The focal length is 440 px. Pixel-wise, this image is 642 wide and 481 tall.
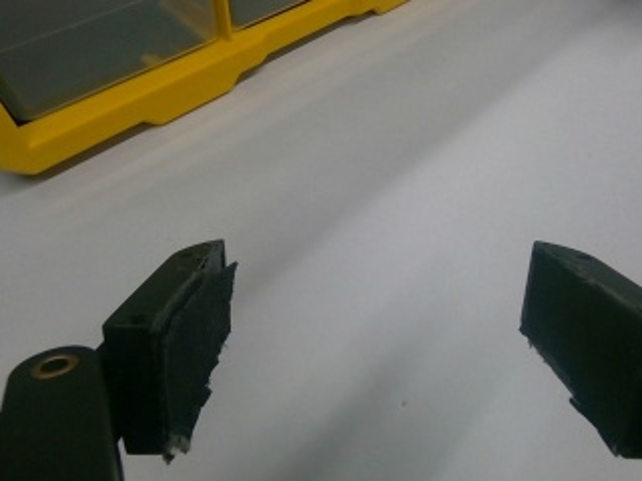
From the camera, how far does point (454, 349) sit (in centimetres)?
18.1

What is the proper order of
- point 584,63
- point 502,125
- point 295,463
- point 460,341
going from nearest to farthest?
1. point 295,463
2. point 460,341
3. point 502,125
4. point 584,63

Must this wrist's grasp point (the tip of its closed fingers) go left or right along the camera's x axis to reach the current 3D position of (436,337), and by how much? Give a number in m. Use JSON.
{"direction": "right", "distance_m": 0.035}

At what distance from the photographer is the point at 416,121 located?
0.263 metres

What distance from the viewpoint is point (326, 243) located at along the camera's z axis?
0.210 m

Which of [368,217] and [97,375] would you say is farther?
[368,217]

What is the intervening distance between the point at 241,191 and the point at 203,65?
8.0cm

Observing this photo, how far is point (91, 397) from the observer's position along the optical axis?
0.058 m

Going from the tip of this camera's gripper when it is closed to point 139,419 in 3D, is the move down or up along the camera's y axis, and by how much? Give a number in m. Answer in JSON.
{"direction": "down", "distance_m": 0.020}

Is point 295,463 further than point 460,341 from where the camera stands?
No

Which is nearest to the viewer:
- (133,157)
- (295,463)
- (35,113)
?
(295,463)

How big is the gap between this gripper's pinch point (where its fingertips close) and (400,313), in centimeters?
8.4

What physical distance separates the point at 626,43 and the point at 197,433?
1.303ft

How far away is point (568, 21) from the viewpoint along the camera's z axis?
34.2 centimetres

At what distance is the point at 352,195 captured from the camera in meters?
0.228

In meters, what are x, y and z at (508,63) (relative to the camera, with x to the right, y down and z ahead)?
(0.134, -0.127, 0.304)

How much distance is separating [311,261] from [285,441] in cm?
7.9

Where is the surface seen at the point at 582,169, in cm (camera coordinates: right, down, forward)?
(15.2, -4.1, 24.5)

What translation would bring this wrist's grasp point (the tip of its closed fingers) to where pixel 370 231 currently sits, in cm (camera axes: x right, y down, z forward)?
(1.0, -1.2, 10.2)

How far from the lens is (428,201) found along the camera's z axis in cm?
22.7

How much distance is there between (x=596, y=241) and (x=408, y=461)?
0.148 m

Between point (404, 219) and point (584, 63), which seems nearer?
point (404, 219)

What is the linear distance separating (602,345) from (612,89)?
292 millimetres

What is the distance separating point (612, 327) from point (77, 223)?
219 millimetres

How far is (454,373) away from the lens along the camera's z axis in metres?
0.175

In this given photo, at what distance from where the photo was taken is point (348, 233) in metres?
0.214

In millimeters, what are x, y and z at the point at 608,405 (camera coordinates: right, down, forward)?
(50, 29, 74)
